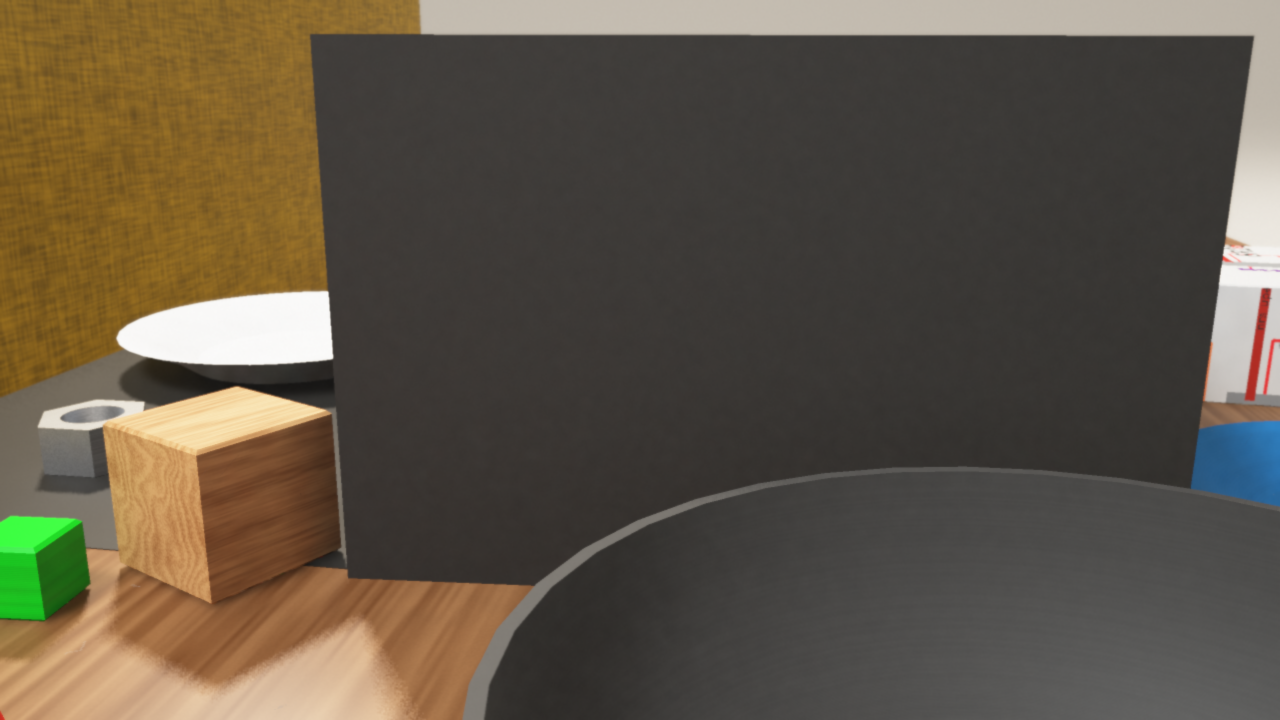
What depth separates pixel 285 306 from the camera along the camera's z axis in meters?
0.693

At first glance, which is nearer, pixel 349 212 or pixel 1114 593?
pixel 1114 593

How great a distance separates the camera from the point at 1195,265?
31.1 cm

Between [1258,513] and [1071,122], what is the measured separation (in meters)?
0.123

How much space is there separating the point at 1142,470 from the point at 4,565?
338mm

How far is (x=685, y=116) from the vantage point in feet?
1.022

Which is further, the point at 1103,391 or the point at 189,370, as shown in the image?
the point at 189,370

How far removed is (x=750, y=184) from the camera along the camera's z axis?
31.5cm

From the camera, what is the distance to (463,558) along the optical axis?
1.156 feet

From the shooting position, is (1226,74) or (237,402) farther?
(237,402)

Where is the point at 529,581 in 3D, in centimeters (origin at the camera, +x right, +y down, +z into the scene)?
(-3.5, 7.1, 35.3)

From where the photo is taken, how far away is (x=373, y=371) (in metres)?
0.339

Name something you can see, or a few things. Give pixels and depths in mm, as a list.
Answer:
- block (223, 490): 334 mm

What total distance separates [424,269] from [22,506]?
20.6 centimetres

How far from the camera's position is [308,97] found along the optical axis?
1356 mm

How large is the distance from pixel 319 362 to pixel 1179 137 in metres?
0.402

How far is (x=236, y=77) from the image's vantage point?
1182mm

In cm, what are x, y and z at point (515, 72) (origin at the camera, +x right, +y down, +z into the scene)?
(-3.5, -8.2, 31.2)
